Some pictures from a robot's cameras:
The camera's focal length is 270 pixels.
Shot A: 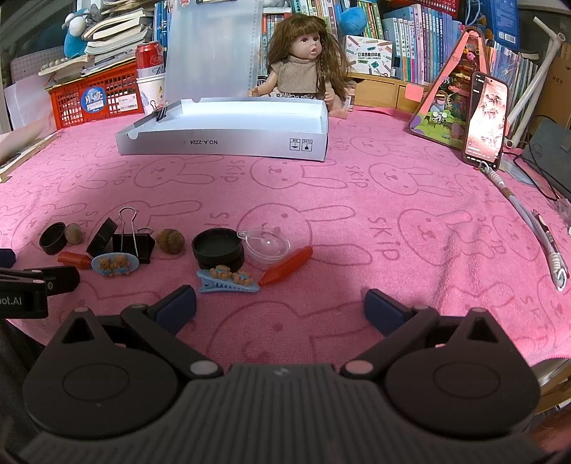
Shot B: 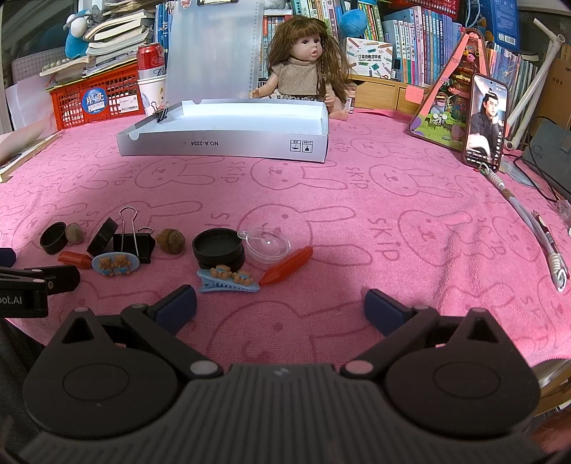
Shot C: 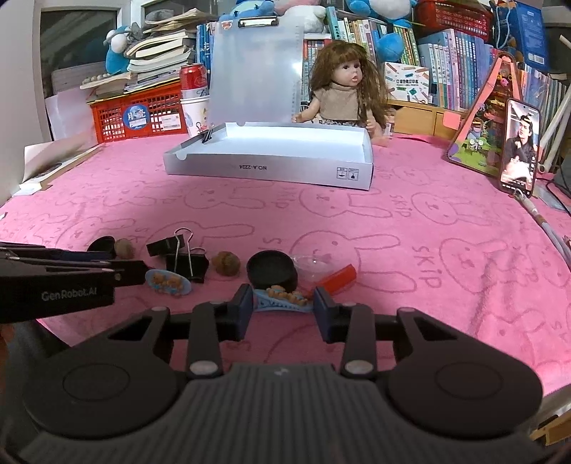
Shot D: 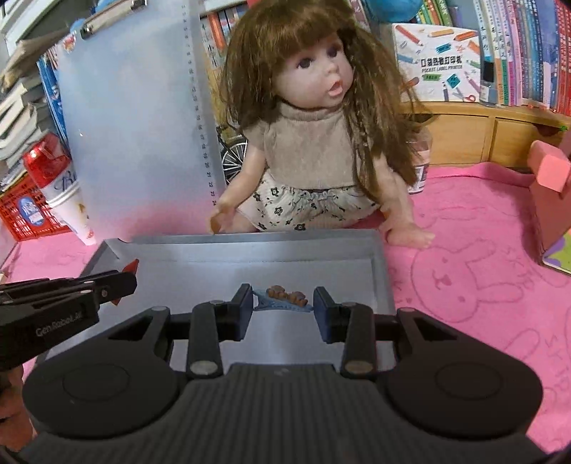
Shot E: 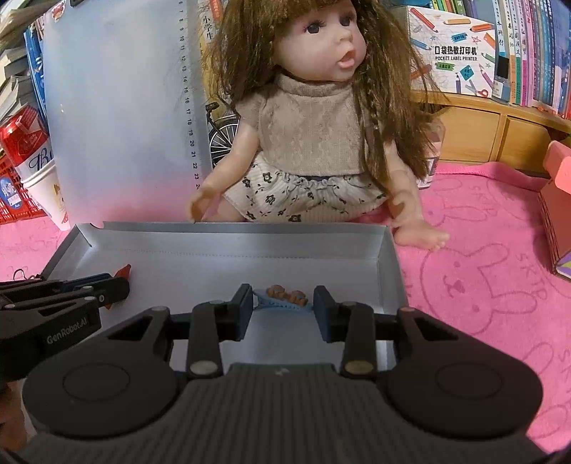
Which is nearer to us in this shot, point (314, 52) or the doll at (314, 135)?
point (314, 52)
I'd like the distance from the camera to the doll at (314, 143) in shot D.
around 225mm
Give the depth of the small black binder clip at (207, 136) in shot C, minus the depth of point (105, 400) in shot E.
434mm
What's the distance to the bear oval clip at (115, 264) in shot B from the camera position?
around 160mm
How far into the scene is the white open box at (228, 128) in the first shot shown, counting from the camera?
around 300mm
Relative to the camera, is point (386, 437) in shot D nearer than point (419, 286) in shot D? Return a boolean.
true
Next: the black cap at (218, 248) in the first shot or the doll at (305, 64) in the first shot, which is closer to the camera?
the black cap
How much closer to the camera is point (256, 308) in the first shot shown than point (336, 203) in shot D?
114mm
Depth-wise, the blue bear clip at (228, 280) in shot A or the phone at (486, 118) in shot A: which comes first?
the blue bear clip
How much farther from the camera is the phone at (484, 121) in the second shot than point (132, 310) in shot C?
156mm
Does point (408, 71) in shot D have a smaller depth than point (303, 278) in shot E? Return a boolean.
false
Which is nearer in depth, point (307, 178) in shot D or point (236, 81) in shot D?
point (236, 81) in shot D
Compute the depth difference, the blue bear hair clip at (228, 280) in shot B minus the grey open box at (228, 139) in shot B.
around -151mm
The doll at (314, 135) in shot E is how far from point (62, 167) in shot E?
around 304mm
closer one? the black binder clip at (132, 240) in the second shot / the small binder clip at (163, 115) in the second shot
the black binder clip
